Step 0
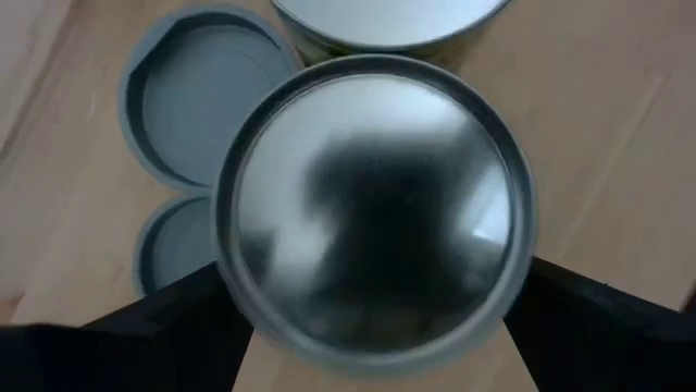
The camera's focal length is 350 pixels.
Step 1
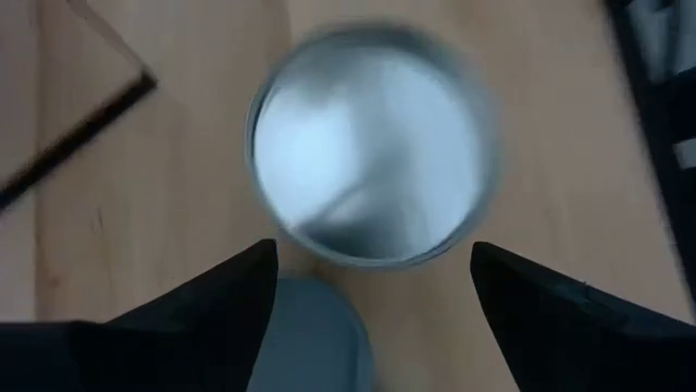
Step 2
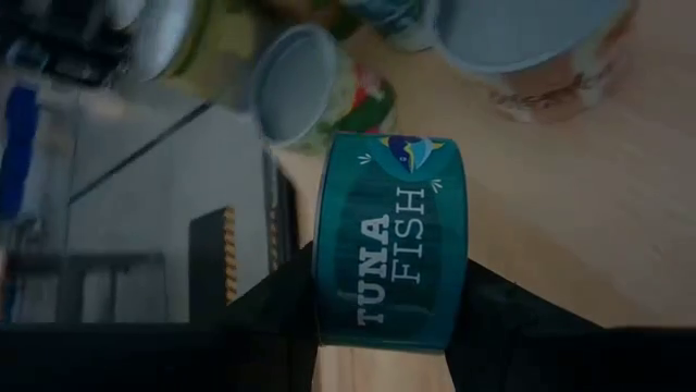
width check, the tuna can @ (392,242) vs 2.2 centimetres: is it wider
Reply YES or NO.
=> YES
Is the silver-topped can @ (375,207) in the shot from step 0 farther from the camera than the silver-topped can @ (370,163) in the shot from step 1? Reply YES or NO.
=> NO
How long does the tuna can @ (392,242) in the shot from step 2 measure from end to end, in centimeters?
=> 5.4 centimetres
